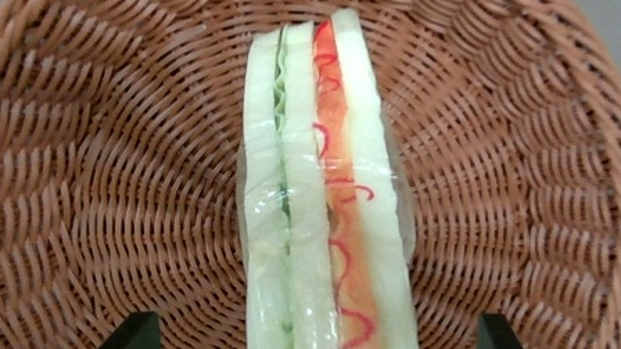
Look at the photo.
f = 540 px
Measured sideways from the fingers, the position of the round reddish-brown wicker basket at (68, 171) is 13 cm left.
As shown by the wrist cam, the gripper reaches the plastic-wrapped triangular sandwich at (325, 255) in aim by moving up.
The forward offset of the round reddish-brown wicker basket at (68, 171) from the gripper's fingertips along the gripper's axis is 9 cm.
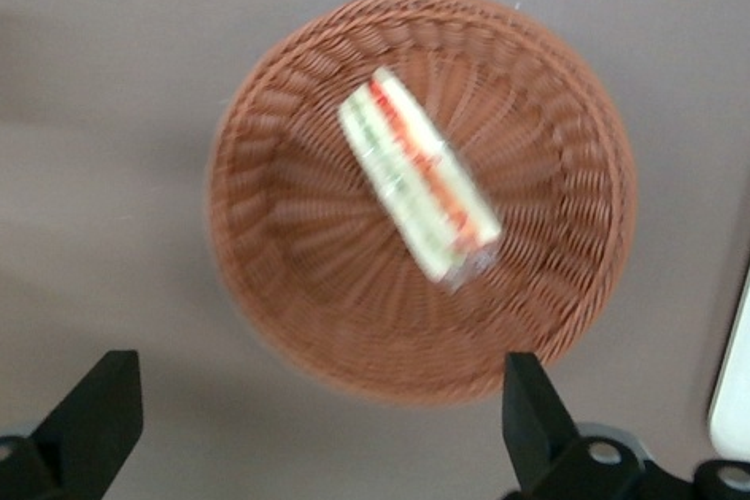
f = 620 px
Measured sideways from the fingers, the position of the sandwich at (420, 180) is 4 cm right.
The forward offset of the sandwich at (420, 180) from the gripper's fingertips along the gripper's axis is 21 cm.
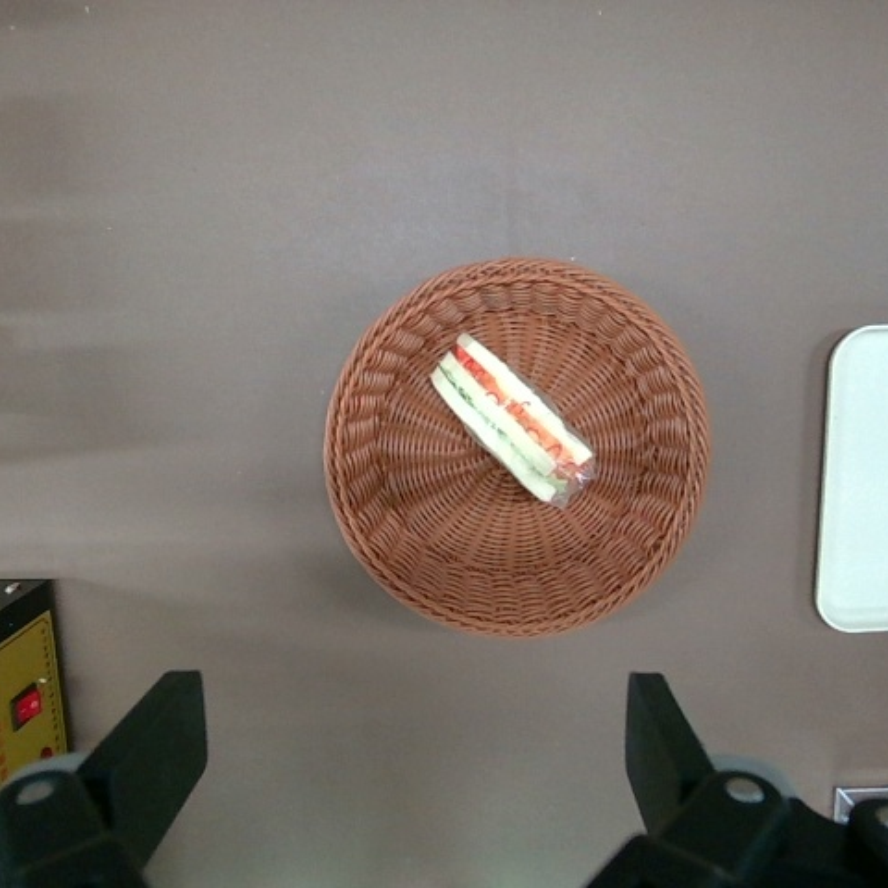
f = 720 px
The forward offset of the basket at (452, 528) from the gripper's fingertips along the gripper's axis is 43 cm.
